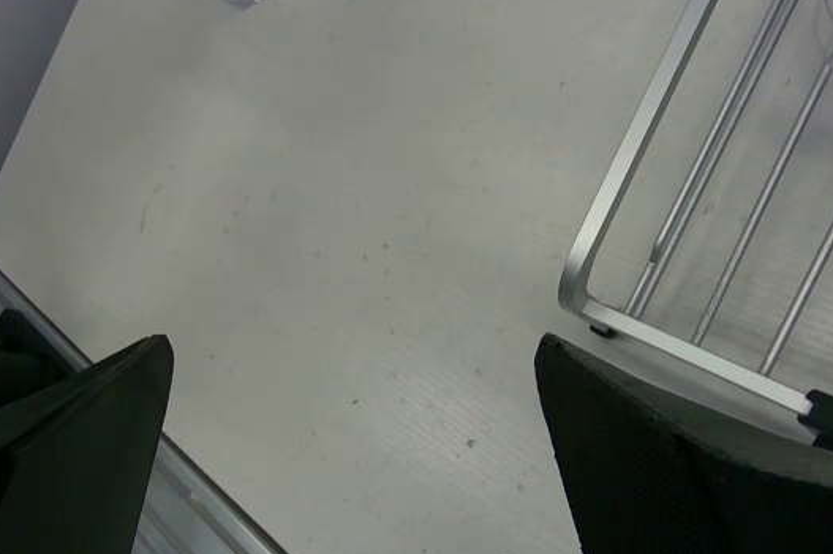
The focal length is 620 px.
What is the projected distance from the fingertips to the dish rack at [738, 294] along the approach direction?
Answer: About 78 mm
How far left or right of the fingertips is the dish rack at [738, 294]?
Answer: Right: 169 mm
